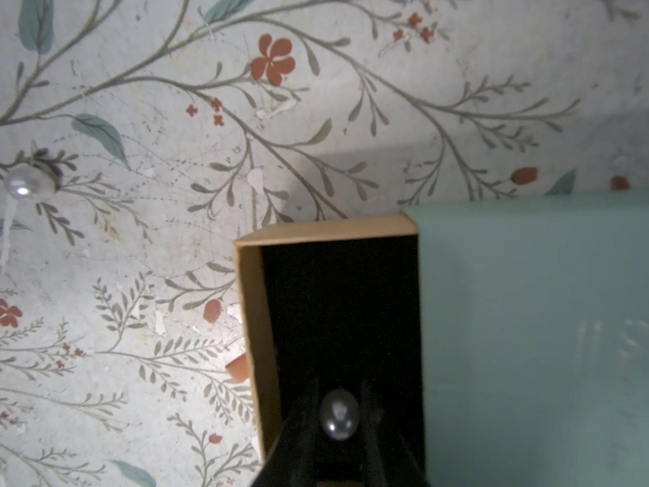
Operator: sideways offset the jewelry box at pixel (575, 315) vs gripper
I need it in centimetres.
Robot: 5.6cm right.
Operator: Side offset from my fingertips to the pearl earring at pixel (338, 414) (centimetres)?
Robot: 0.2cm left.
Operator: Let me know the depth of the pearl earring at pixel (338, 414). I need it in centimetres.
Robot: 8.5cm.
